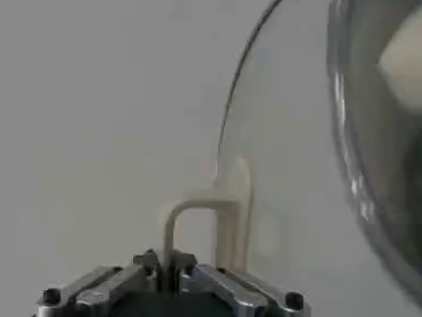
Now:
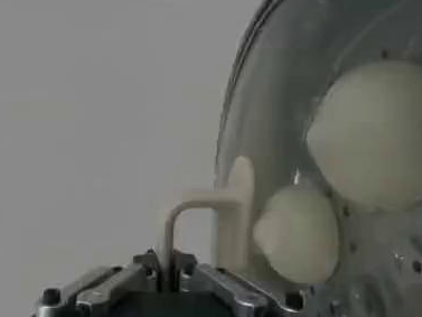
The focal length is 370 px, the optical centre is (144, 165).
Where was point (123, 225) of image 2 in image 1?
[218, 132]
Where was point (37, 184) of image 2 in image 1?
[131, 92]
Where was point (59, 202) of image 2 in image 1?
[153, 110]
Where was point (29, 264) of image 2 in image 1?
[126, 175]
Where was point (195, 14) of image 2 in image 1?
out of view
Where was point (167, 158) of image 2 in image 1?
[262, 58]
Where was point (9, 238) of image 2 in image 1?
[106, 148]
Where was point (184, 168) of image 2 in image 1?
[281, 68]
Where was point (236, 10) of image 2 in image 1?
out of view
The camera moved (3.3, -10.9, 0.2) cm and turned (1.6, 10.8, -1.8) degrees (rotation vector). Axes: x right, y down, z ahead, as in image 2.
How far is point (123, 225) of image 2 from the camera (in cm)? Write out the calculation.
Same point in image 1: (218, 132)
Lens distortion: small
Corrected for the turn = (218, 132) rotated by (-1.6, -10.8, 1.8) degrees = (148, 144)
Parallax in y = 144 - 225 = -81 px
Pixels from centre = 144 - 165 = -21 px
Depth = (focal length × move down - pixels from centre × move ahead) / parallax = (370 × (-10.9) - (-21) × 0.2) / (-81) = (-4033 - (-4.2)) / (-81) = -4028.8 / (-81) = 49.7 cm
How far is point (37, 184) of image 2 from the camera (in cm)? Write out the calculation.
Same point in image 1: (131, 92)
Lens distortion: small
Corrected for the turn = (131, 92) rotated by (-1.6, -10.8, 1.8) degrees = (62, 100)
Parallax in y = 100 - 184 = -84 px
Pixels from centre = 100 - 165 = -65 px
Depth = (focal length × move down - pixels from centre × move ahead) / parallax = (370 × (-10.9) - (-65) × 0.2) / (-84) = (-4033 - (-13)) / (-84) = -4020 / (-84) = 47.9 cm
